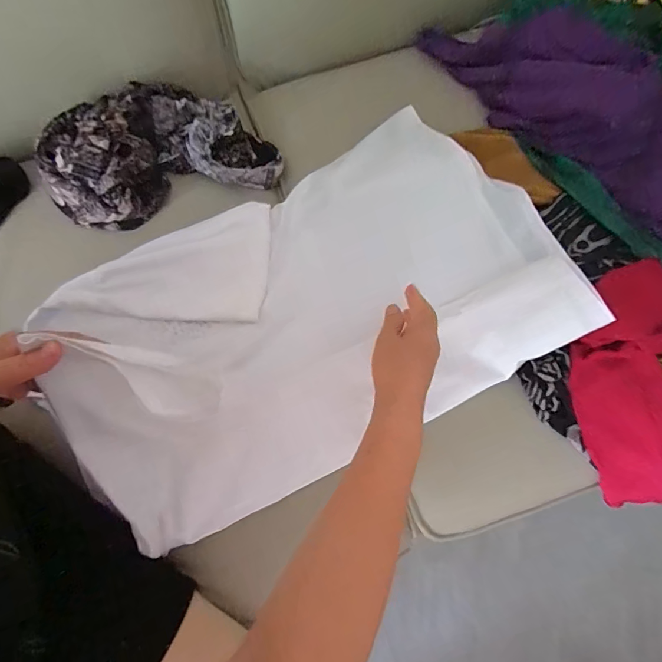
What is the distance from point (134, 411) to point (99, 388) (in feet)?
0.128

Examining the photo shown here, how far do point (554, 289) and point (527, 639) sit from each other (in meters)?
0.746

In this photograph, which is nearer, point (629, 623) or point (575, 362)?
point (575, 362)

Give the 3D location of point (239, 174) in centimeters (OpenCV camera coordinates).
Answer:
(-12.4, -20.8, 54.9)

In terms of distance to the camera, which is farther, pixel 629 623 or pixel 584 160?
pixel 629 623

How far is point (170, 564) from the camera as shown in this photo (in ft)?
1.406

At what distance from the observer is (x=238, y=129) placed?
0.557m

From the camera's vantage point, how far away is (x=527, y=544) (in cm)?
79.6

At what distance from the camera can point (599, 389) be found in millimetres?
494

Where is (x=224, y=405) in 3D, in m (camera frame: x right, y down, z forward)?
(-0.113, 0.079, 0.425)

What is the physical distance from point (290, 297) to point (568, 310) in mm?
313

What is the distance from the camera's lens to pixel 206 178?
1.861ft

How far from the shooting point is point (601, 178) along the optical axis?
1.692ft

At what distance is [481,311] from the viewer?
0.504m

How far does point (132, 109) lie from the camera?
511 millimetres

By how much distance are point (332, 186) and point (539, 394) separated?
360mm

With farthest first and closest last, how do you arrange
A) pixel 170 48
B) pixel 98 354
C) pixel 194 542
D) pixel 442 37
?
pixel 442 37
pixel 170 48
pixel 194 542
pixel 98 354

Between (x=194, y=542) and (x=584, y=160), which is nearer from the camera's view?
(x=194, y=542)

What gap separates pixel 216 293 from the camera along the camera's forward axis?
0.515 meters

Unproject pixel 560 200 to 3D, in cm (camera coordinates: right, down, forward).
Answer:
(27.6, -15.8, 51.8)

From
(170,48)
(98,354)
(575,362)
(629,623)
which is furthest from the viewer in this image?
(629,623)

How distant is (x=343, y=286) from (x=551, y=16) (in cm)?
47.2

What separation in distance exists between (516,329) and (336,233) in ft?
0.795
